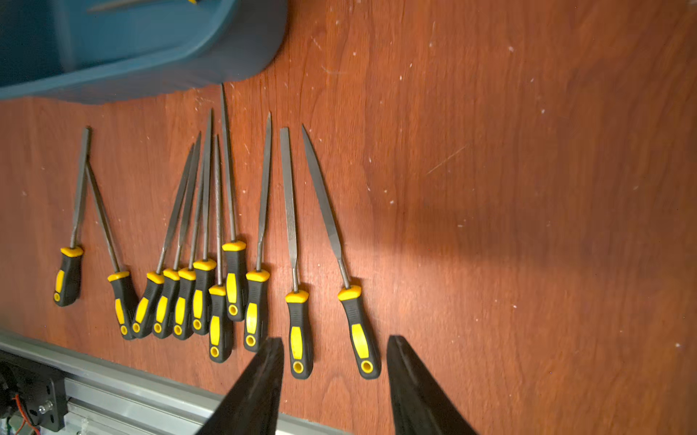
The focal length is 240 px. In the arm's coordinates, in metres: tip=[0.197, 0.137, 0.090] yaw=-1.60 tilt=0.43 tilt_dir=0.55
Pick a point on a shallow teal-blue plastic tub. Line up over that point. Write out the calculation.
Shallow teal-blue plastic tub: pixel (107, 49)
Spot straight below the gripper: (369, 276)
Gap right in the picture ≈ -0.226 m
Gap up in the picture ≈ 0.168 m
Picture right, in the arm's axes = (cos(yaw), sin(yaw)) = (cos(-1.60), sin(-1.60)) = (-0.029, -1.000)
Picture up, in the arm's axes = (-sin(yaw), cos(yaw)) = (1.000, -0.029)
Move = gap right * picture right + gap up * picture up = -0.226 * (-0.029, -1.000) + 0.168 * (1.000, -0.029) = (0.175, 0.221) m
New position = tip + move = (0.197, 0.137) + (0.175, 0.221) = (0.372, 0.358) m
Length of the move = sqrt(0.175^2 + 0.221^2) = 0.282 m
Lined up before the move (within 0.02 m)? 0.282 >= 0.02, so no
